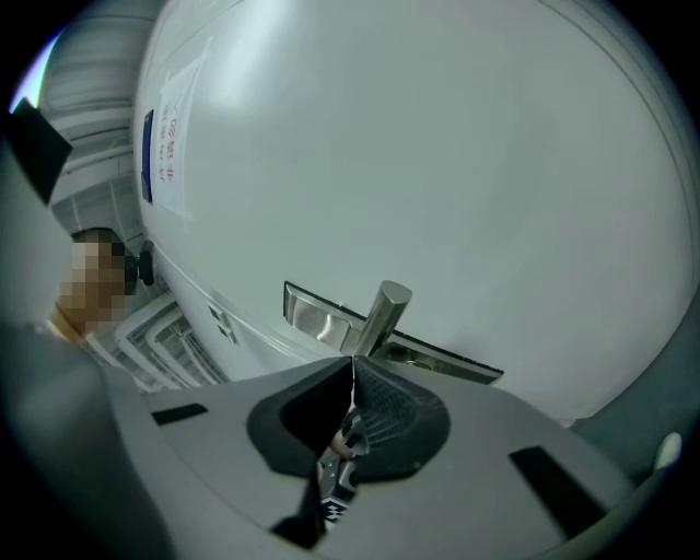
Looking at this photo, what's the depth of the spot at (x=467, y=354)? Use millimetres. About 202 mm.
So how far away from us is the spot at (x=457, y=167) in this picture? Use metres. About 0.119 m.
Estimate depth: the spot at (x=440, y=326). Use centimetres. About 19.7 cm.
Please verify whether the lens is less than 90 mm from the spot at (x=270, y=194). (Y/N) N.
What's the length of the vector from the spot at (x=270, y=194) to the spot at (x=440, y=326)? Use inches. About 11.1 in.
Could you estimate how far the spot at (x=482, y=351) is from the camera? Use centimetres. About 19.1 cm.
